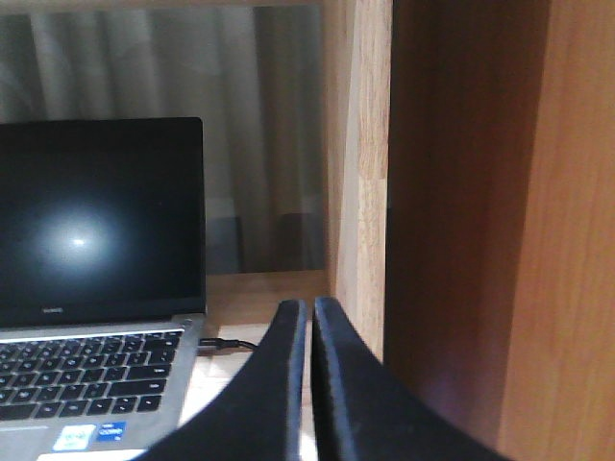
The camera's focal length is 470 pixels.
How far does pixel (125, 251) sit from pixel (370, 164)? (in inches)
13.1 inches.
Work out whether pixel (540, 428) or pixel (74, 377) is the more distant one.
Pixel (74, 377).
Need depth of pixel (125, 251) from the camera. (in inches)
19.8 inches.
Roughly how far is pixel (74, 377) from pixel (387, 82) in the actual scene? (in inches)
14.2 inches.
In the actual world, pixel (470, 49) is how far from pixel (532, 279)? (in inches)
9.2 inches.
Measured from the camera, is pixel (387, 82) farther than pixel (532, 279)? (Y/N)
N.
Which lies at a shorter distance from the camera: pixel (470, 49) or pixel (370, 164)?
Pixel (370, 164).
